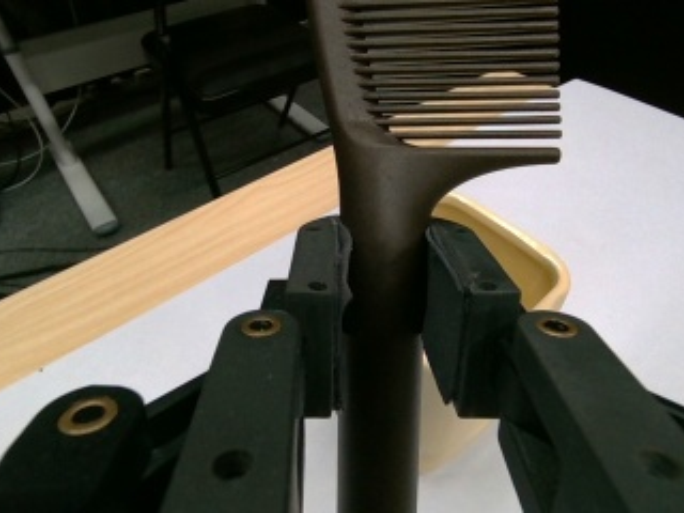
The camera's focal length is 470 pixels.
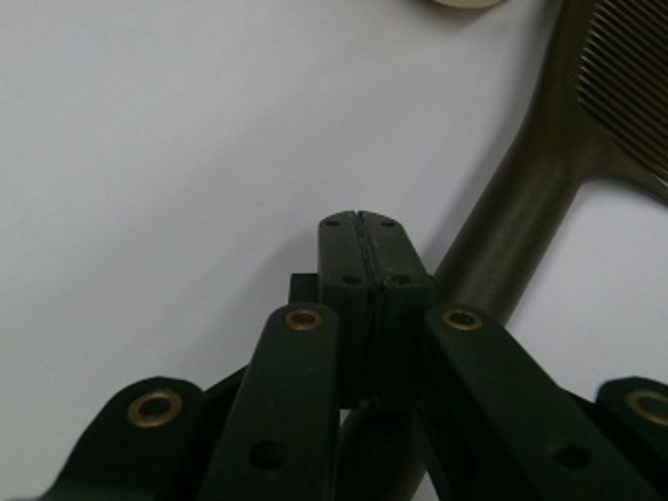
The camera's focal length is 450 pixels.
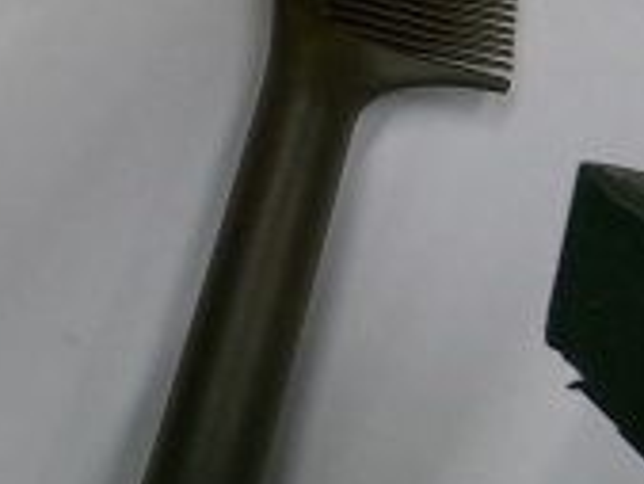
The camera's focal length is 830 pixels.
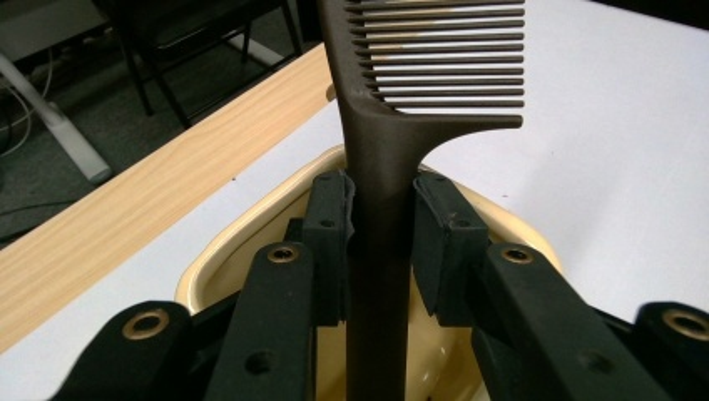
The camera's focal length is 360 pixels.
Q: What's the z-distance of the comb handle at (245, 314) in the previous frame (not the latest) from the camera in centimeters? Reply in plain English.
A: It's roughly 14.0 centimetres from the lens.
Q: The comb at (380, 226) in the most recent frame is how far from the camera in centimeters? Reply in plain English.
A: Roughly 10.2 centimetres.
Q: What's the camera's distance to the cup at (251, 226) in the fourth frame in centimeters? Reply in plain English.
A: The cup at (251, 226) in the fourth frame sits about 10.7 centimetres away.
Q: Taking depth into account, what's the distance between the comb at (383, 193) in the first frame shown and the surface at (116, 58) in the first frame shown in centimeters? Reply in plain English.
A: About 161.7 centimetres.
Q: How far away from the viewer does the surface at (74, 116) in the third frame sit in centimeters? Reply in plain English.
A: It's roughly 16.2 centimetres from the lens.
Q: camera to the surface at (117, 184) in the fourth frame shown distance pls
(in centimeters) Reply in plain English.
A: The depth is 29.2 centimetres.
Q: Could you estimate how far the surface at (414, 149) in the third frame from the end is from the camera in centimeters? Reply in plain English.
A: That's 11.8 centimetres.
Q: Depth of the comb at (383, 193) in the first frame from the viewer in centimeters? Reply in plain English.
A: The comb at (383, 193) in the first frame sits about 9.7 centimetres away.
